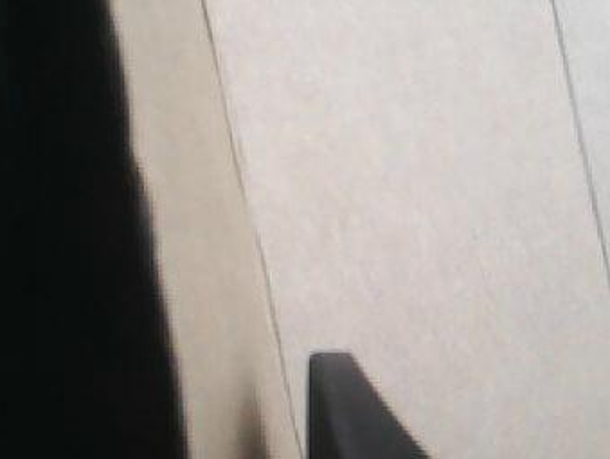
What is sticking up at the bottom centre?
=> It looks like a dark grey gripper finger.
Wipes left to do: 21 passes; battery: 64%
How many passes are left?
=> There are 21 passes left.
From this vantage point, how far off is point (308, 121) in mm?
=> 201 mm
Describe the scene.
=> A pale, slightly mottled surface with thin dark lines running across it fills most of the view. A beige strip and a very dark area are on the left, and a dark grey, tapered piece pokes up from the bottom edge. No loose items are clearly visible.
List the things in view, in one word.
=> Surface
